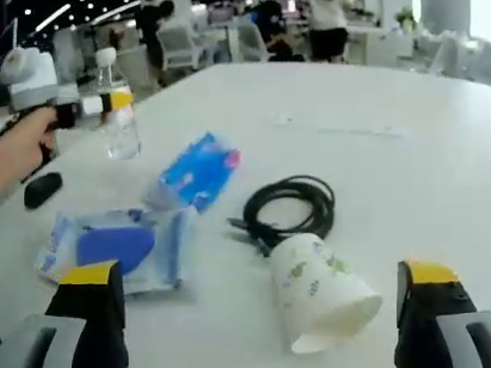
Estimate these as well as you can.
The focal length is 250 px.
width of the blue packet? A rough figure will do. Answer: 8cm
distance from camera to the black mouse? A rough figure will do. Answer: 34cm
